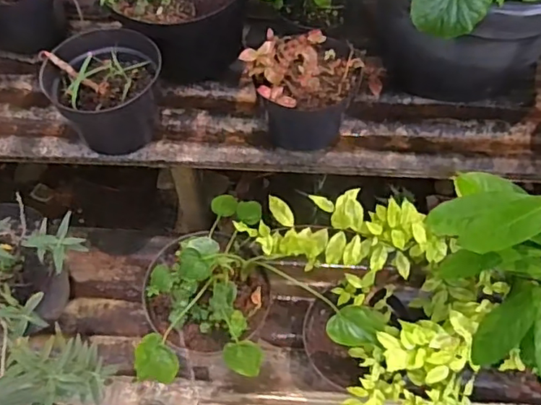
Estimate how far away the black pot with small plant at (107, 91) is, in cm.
91.7
